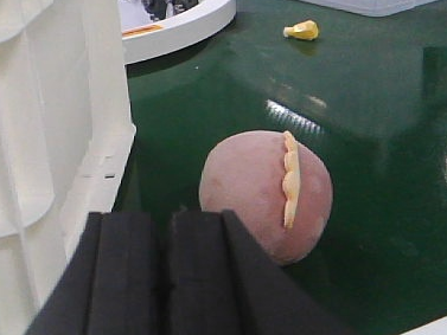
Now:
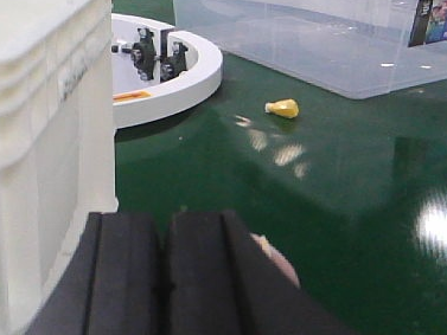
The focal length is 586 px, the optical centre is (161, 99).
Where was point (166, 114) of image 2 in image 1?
[181, 46]
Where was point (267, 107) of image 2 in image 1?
[285, 31]
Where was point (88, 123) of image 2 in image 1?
[94, 39]
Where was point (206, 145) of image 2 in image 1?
[224, 71]
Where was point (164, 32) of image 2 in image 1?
out of view
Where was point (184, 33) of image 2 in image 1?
out of view
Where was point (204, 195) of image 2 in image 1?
[224, 116]
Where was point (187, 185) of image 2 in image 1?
[206, 108]
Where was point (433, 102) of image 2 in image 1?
out of view
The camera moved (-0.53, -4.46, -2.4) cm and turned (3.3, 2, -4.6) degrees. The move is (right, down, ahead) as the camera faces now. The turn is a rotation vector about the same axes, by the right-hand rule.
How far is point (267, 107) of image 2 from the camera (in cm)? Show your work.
Match in image 1: (285, 31)
Lens distortion: small
With the camera's turn undone = (285, 31) rotated by (-3.3, -2, 4.6) degrees = (267, 75)
Disparity in y = 75 - 107 = -32 px
Pixels from centre = 75 - 99 = -24 px
Depth = (focal length * move down - pixels from centre * move ahead) / disparity = (586 * (-4.46) - (-24) * (-2.4)) / (-32) = (-2613.56 - 57.6) / (-32) = -2671.16 / (-32) = 83.5 cm
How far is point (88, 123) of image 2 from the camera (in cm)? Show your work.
Match in image 1: (94, 39)
Lens distortion: small
With the camera's turn undone = (94, 39) rotated by (-3.3, -2, 4.6) degrees = (77, 67)
Disparity in y = 67 - 123 = -56 px
Pixels from centre = 67 - 99 = -32 px
Depth = (focal length * move down - pixels from centre * move ahead) / disparity = (586 * (-4.46) - (-32) * (-2.4)) / (-56) = (-2613.56 - 76.8) / (-56) = -2690.36 / (-56) = 48.0 cm
